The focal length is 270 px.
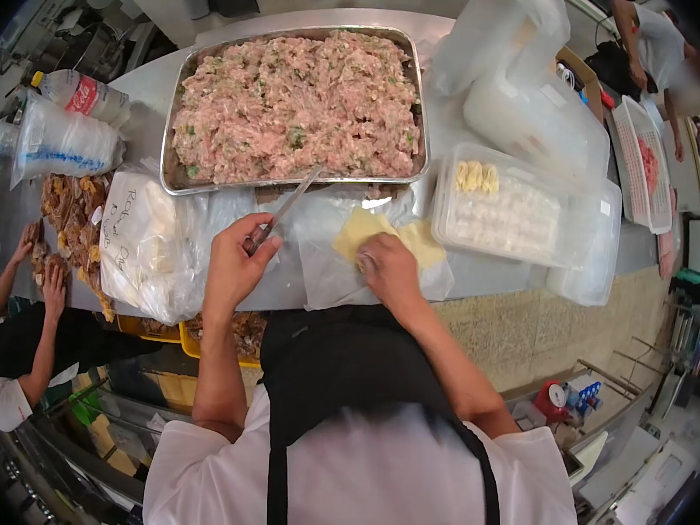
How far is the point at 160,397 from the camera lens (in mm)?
1488

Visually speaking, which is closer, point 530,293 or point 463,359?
point 463,359

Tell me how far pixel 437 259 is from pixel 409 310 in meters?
0.176

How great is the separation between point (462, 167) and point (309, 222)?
0.286 metres

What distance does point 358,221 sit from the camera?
1.577 ft

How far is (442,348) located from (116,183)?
683 millimetres

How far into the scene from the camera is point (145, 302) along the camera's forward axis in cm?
40.8

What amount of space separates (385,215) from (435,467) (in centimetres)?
40.6

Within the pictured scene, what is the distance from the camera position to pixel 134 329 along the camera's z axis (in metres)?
1.230

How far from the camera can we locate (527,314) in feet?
5.063

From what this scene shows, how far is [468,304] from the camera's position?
4.926ft

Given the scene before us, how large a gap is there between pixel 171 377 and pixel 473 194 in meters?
2.073

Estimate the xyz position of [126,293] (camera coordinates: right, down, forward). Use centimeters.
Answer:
(-45.5, 6.3, 40.4)

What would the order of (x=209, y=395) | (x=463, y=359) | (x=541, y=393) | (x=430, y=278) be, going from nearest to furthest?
(x=209, y=395)
(x=463, y=359)
(x=430, y=278)
(x=541, y=393)

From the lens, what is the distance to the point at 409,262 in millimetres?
372

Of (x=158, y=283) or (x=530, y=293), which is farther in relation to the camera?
(x=530, y=293)

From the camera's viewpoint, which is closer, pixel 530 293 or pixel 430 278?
pixel 430 278

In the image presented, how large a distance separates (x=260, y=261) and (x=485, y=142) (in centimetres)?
51.6

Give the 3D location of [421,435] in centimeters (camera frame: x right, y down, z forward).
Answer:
(6.4, 15.3, 19.6)

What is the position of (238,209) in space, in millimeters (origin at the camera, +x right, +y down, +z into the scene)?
(-207, -99, 462)

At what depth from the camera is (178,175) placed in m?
0.431

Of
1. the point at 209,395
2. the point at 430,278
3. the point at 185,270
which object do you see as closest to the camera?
the point at 209,395

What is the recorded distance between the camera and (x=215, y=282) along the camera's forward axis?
0.910 ft
